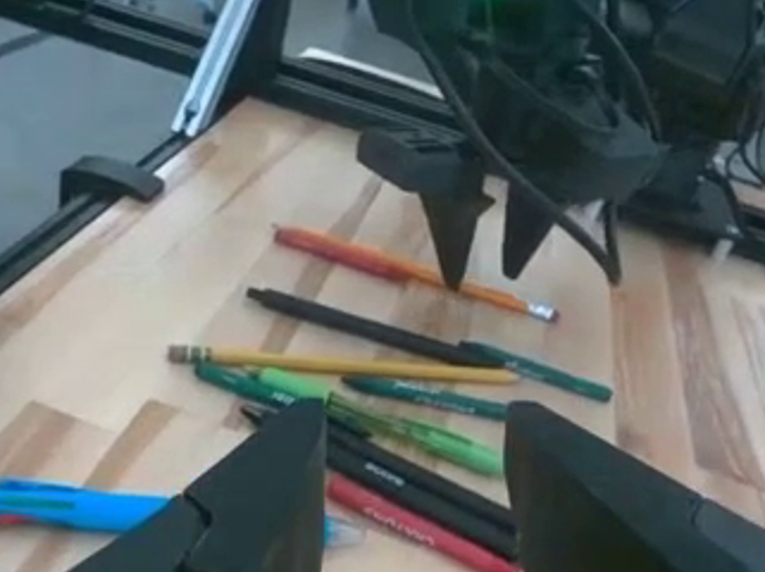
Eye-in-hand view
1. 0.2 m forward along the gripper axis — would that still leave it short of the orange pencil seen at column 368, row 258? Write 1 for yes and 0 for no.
1
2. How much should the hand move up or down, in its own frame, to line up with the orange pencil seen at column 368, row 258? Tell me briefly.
Go 0.09 m down.
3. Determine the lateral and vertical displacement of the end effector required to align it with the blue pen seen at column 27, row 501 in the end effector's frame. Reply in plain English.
0.13 m to the left and 0.12 m down to line up with the blue pen seen at column 27, row 501.
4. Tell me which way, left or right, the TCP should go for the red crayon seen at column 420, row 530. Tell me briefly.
Looks like right.
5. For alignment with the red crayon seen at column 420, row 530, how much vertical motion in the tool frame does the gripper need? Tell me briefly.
Should be 0.15 m down.
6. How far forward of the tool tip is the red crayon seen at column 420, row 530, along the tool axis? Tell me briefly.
0.17 m ahead.
